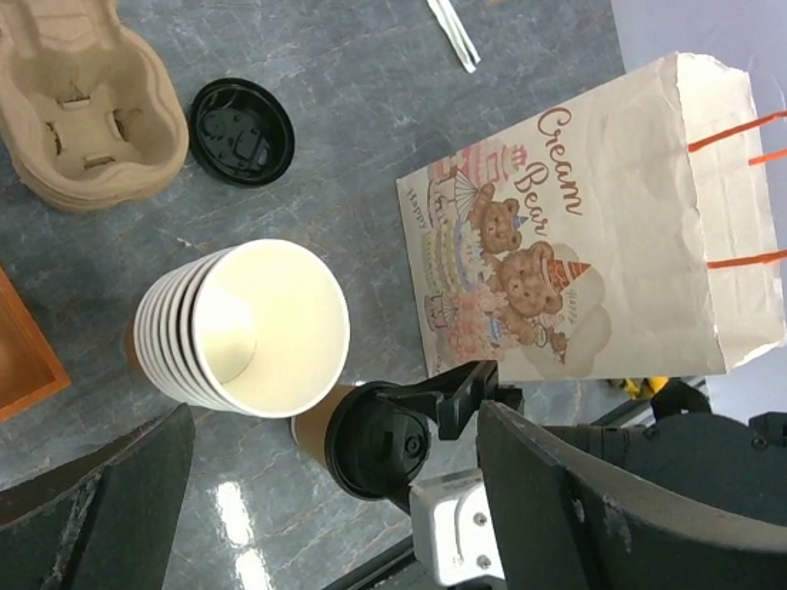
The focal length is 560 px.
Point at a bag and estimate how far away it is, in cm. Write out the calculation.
Location: (596, 242)
Edge pixels: (590, 92), (600, 377)
Apparent size = √((600 - 590)² + (377 - 92)²) = 285 px
Physical size ≈ 20.5 cm
Distance from the camera = focal length × physical size / apparent size = 560 × 20.5 / 285 = 40.3 cm
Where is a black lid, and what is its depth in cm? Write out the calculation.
Location: (243, 146)
Edge pixels: (242, 80), (242, 185)
Apparent size = 185 - 80 = 105 px
Physical size ≈ 8.8 cm
Distance from the camera = focal length × physical size / apparent size = 560 × 8.8 / 105 = 46.9 cm
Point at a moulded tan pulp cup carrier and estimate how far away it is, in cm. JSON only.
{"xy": [89, 115], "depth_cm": 37.8}
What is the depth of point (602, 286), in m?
0.401
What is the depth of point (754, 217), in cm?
42.5
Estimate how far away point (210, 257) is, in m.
0.279
